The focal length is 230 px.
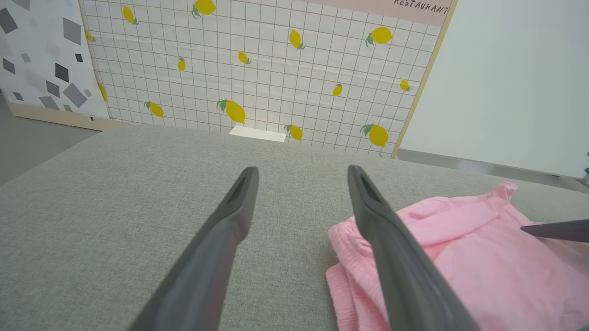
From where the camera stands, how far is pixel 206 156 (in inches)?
13.21

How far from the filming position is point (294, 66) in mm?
793

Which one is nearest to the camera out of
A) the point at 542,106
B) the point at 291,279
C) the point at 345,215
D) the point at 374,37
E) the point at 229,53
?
the point at 291,279

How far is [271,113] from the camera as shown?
2.933ft

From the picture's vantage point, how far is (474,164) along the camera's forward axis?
1.083m

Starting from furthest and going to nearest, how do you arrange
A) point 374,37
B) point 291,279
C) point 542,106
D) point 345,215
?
point 542,106
point 374,37
point 345,215
point 291,279

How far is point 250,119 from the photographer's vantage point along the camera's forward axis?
916mm

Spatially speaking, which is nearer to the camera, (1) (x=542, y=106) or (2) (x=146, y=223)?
(2) (x=146, y=223)

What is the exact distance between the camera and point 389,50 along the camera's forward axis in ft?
2.427

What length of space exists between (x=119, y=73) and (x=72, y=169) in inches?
30.85

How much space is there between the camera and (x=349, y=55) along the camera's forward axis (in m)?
0.759

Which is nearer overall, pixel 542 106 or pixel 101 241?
pixel 101 241

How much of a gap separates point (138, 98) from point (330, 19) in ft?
2.679

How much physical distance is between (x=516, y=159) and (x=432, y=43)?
0.813 meters

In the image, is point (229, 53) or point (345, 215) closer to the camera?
point (345, 215)

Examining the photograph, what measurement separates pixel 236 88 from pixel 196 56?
17.9 cm

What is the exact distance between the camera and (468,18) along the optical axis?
77.3cm

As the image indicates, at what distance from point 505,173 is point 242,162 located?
1.377 metres

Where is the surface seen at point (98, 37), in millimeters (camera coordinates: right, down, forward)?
(-725, -440, 797)

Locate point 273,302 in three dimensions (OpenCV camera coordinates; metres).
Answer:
(-0.016, 0.116, 0.173)

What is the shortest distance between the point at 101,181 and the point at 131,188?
0.046m

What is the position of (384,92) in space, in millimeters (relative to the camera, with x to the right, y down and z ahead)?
(330, -232, 809)

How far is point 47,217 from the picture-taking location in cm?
21.5
